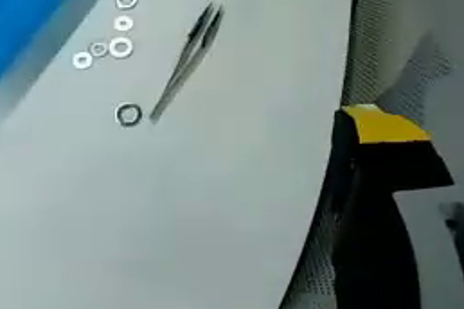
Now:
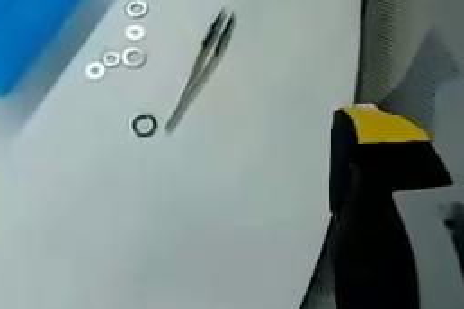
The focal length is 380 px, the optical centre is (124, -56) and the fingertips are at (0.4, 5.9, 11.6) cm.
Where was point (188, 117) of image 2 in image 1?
[173, 107]
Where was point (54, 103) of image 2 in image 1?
[43, 91]
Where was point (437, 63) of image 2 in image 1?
[430, 62]
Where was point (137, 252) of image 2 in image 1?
[121, 244]
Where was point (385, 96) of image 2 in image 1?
[379, 94]
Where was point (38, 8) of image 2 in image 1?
out of view
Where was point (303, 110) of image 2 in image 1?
[290, 103]
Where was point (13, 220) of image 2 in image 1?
[0, 207]
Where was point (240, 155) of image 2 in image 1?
[225, 147]
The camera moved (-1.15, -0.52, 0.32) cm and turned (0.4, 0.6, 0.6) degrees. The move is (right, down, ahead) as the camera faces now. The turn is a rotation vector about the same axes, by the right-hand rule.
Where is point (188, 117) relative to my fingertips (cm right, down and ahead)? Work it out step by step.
Same point in image 1: (173, 107)
Lens distortion: too large to triangulate
Depth ≈ 25.0 cm
Right of the camera ≈ 4.6 cm
Down from the camera ≈ 12.4 cm
Offset = (right, down, depth) - fingertips = (4.6, 12.4, 25.0) - (0.4, 5.9, 11.6) = (4.2, 6.5, 13.4) cm
Between the fingers? no
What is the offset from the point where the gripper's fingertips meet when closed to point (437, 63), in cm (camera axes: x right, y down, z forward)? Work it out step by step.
Same point in image 1: (430, 62)
Lens distortion: too large to triangulate
Depth ≈ 21.2 cm
Right of the camera ≈ 24.7 cm
Down from the camera ≈ 9.4 cm
Offset = (right, down, depth) - fingertips = (24.7, 9.4, 21.2) - (0.4, 5.9, 11.6) = (24.3, 3.5, 9.6) cm
Between the fingers? no
